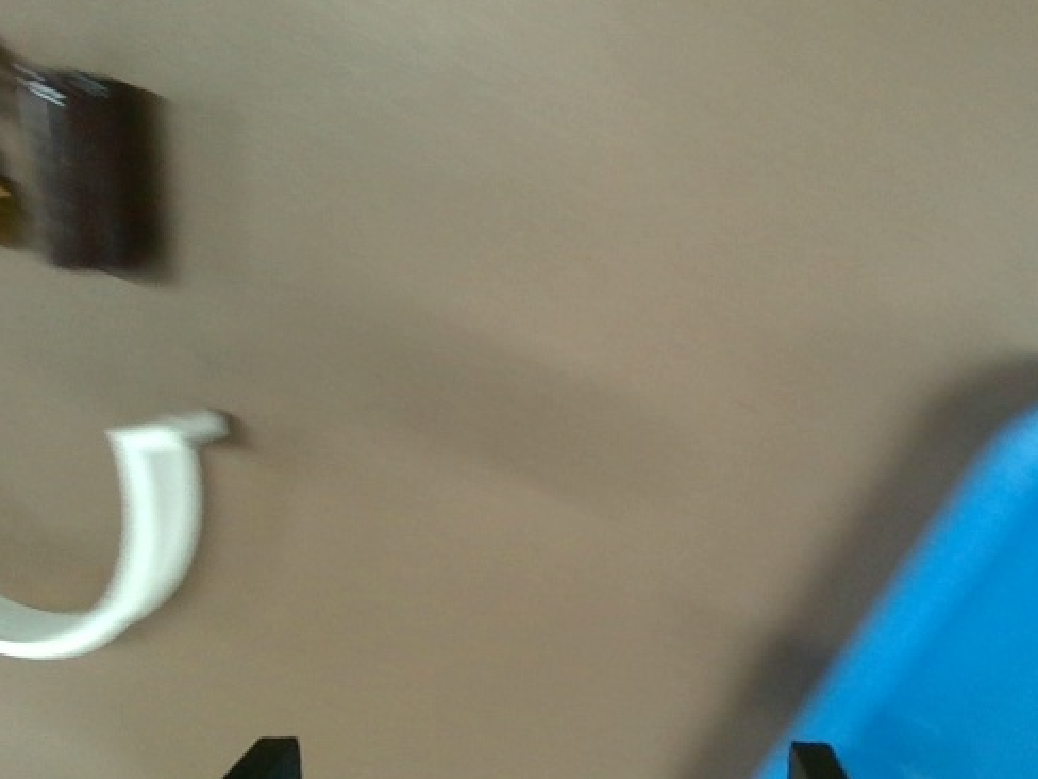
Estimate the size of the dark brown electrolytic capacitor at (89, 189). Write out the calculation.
Physical span ~ 6.0 cm
Edges: (82, 74), (94, 267)
Apparent span = sqrt((94 - 82)**2 + (267 - 74)**2) = 193 px
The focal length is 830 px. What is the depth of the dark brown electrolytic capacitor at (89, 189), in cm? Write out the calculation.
Depth = focal length * physical span / apparent span = 830 * 6.0 / 193 = 25.8 cm
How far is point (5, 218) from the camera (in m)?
0.297
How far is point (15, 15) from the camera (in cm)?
27.6
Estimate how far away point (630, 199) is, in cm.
25.4
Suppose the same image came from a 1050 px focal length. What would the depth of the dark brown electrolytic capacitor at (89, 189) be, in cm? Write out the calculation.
Depth = focal length * physical span / apparent span = 1050 * 6.0 / 193 = 32.6 cm
